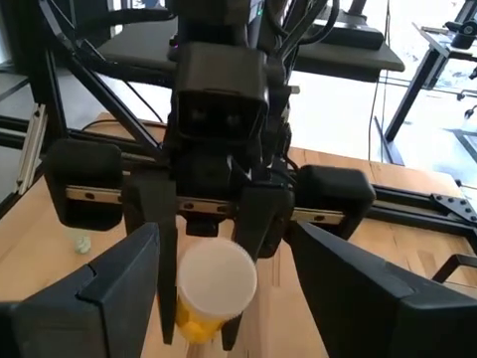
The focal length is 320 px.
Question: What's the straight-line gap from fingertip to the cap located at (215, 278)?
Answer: Approx. 1.6 cm.

